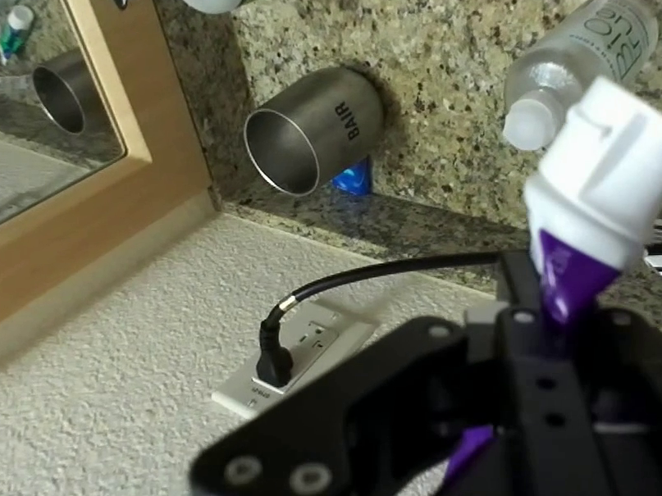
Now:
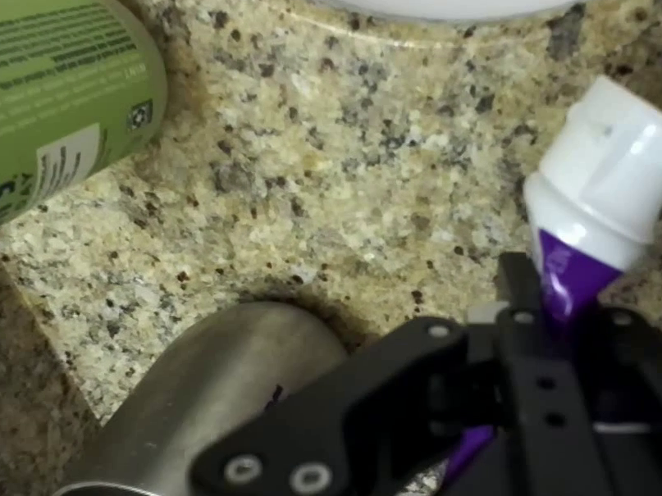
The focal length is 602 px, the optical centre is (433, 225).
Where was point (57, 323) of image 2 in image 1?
[251, 59]
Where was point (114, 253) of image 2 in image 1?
[286, 28]
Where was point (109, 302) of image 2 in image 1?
[278, 54]
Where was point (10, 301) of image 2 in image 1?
[232, 41]
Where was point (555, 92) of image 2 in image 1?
out of view
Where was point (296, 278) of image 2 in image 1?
[367, 63]
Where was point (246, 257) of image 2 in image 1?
[347, 46]
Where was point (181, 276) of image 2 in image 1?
[315, 48]
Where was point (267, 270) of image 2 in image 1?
[355, 55]
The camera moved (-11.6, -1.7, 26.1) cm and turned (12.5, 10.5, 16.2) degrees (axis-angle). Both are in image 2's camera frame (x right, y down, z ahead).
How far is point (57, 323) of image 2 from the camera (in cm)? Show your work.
Match in image 1: (251, 59)
Lens distortion: small
With the camera's turn undone = (251, 59) rotated by (-12.5, -10.5, -16.2) degrees = (106, 261)
Disparity in y = 261 − 323 = -62 px
Pixels from centre = 261 − 225 = 36 px
Depth = (focal length × move down − pixels from centre × move ahead) / disparity = (602 × (-1.7) − 36 × 26.1) / (-62) = (-1023.4 − 939.6) / (-62) = -1963 / (-62) = 31.7 cm
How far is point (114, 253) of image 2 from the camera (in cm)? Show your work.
Match in image 1: (286, 28)
Lens distortion: small
With the camera's turn undone = (286, 28) rotated by (-12.5, -10.5, -16.2) degrees = (138, 221)
Disparity in y = 221 − 253 = -32 px
Pixels from centre = 221 − 225 = -4 px
Depth = (focal length × move down − pixels from centre × move ahead) / disparity = (602 × (-1.7) − (-4) × 26.1) / (-32) = (-1023.4 − (-104.4)) / (-32) = -919 / (-32) = 28.7 cm
